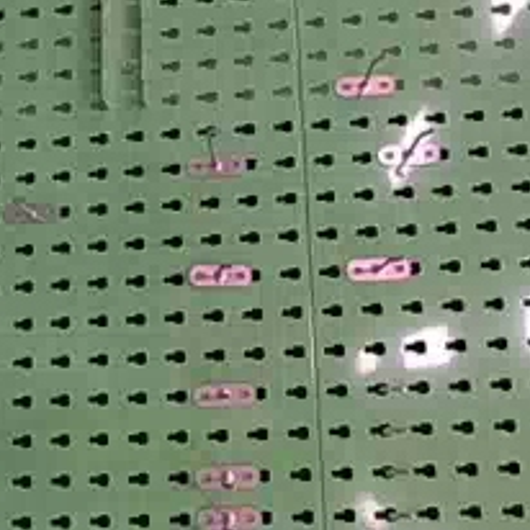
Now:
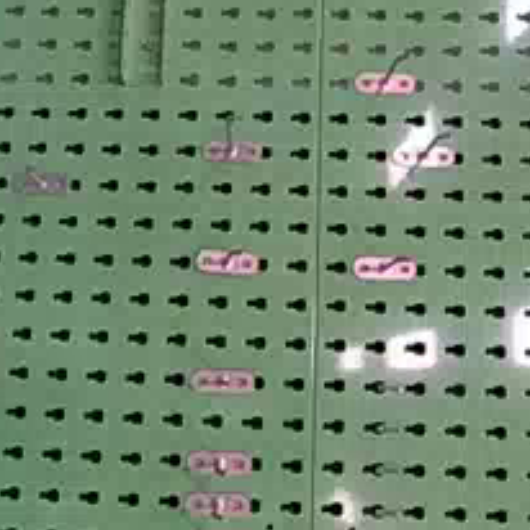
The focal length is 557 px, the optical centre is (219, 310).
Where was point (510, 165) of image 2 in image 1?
[497, 156]
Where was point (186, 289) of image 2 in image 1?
[181, 306]
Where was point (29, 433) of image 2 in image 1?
[36, 461]
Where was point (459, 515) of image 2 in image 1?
[474, 513]
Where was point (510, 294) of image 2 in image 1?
[509, 285]
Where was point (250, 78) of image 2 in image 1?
[231, 92]
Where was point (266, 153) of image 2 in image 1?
[250, 164]
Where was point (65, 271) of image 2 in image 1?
[61, 297]
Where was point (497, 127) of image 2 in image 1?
[481, 119]
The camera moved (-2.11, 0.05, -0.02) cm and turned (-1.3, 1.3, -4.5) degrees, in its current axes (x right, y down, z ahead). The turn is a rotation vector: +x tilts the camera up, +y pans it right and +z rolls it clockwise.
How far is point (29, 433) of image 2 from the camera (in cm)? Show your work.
In image 1: (36, 461)
Lens distortion: small
Without the rotation = (36, 461) rotated by (1.3, -1.3, 4.5) degrees = (12, 433)
Disparity in x = 12 - 29 = -17 px
Pixels from centre = 12 - 219 = -207 px
Depth = (focal length * move right - pixels from centre * move ahead) / disparity = (557 * (-2.11) - (-207) * (-0.02)) / (-17) = (-1175.27 - 4.14) / (-17) = -1179.41 / (-17) = 69.4 cm
